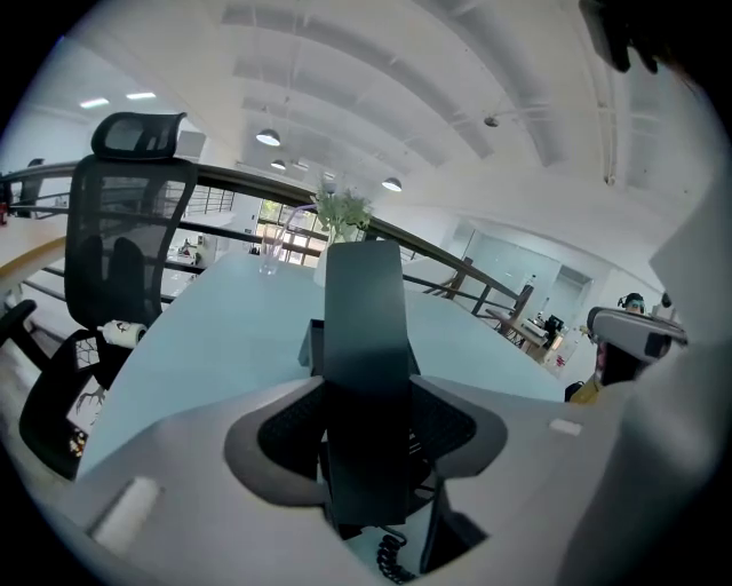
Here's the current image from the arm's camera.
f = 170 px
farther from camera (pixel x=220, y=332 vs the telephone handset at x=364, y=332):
Pixel x=220, y=332
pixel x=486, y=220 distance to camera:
2.95 m
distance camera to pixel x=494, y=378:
0.35 m
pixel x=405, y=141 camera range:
3.52 m
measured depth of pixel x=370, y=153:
4.49 m
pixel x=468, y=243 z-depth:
4.37 m
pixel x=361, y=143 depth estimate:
4.10 m
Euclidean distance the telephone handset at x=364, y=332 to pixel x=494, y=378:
0.46 m
